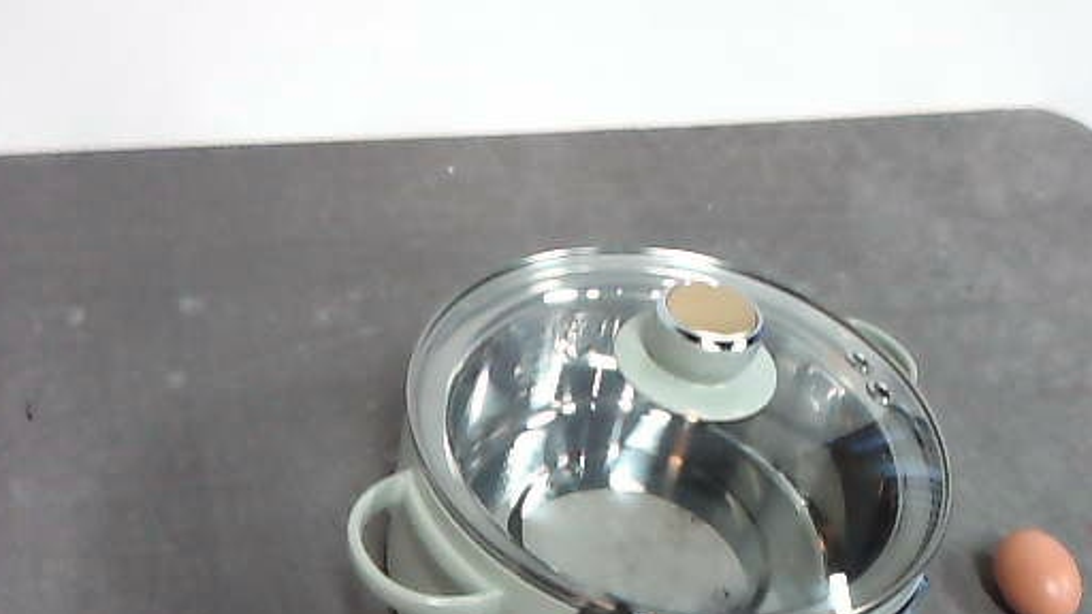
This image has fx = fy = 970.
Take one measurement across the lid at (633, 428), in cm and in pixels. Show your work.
Physical span ≈ 23.6 cm
Edges: (409, 366), (946, 515)
Span in the image = √((946 − 409)² + (515 − 366)²) = 557 px
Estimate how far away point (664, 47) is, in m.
0.835
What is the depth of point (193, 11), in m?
0.677
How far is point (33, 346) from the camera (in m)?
0.562
